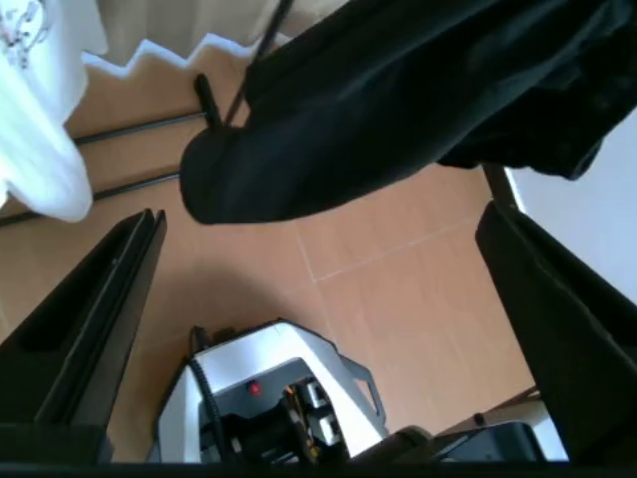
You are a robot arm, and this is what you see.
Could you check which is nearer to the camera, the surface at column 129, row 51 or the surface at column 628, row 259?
Should be the surface at column 129, row 51.
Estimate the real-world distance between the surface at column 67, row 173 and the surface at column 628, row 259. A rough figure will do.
They're about 1.6 m apart.
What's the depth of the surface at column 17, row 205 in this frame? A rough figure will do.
It's 1.1 m away.
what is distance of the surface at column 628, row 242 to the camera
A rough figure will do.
About 1.4 m.
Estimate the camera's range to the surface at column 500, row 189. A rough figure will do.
Its depth is about 1.7 m.
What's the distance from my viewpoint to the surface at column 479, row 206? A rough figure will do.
Maybe 1.7 m.
